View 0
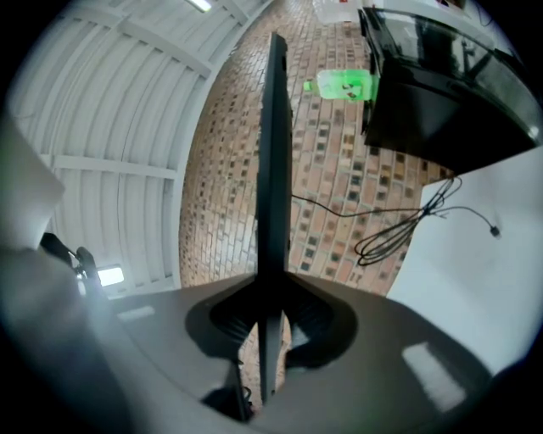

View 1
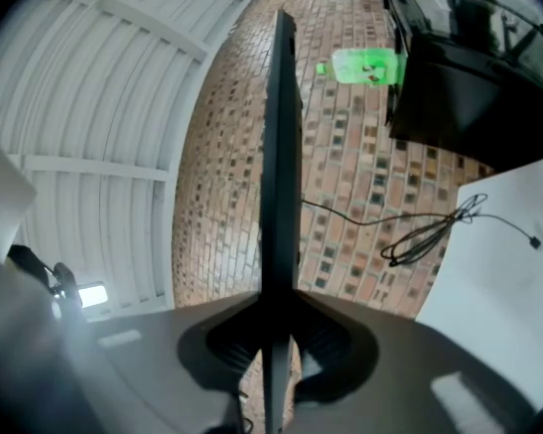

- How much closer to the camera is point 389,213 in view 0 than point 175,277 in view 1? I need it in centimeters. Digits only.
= 84.1
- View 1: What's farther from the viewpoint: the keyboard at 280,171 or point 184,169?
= point 184,169
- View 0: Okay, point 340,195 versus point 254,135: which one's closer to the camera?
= point 340,195
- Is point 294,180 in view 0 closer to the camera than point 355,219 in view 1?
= no
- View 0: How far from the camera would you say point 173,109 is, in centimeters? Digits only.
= 114.6
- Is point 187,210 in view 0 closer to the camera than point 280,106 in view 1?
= no
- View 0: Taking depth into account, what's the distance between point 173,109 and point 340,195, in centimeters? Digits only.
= 212.6
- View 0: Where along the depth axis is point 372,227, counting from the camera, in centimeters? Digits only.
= 46.3
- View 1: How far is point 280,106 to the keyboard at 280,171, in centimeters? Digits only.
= 4.6
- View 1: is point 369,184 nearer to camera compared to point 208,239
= yes
